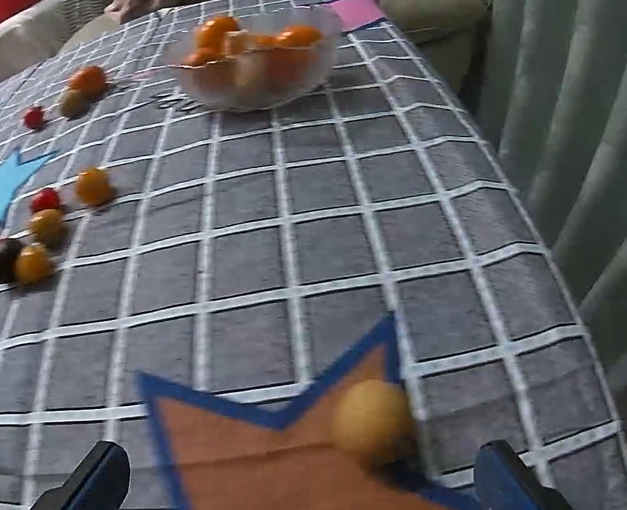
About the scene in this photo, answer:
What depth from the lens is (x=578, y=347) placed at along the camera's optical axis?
0.136 meters

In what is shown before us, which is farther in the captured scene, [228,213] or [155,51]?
[155,51]

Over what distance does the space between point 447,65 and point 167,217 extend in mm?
862

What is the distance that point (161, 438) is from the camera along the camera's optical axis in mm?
133

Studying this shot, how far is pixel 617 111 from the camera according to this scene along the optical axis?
1.481 feet

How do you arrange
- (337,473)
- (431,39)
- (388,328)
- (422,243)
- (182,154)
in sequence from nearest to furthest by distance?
(337,473), (388,328), (422,243), (182,154), (431,39)

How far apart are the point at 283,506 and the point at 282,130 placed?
21.2cm

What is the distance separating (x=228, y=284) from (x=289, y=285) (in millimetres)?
27

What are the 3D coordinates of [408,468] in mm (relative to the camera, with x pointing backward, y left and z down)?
(-120, -32, 69)

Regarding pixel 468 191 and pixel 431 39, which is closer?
pixel 468 191

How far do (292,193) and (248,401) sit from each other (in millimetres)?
111

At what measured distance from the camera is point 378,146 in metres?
0.233

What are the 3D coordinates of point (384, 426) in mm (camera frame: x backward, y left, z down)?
(-111, -21, 49)

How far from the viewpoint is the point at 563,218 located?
66.9cm

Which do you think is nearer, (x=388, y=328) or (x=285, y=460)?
(x=285, y=460)

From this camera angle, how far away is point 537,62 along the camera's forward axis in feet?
2.083

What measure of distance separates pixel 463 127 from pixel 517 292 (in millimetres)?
124

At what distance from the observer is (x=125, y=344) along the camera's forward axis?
162 mm

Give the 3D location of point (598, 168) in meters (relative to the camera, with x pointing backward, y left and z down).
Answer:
(-0.518, -0.437, -0.155)

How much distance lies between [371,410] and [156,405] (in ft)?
0.276

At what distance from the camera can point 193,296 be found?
0.574 feet

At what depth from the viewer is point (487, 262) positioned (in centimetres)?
16.9

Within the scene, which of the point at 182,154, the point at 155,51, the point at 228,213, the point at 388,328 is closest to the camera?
the point at 388,328
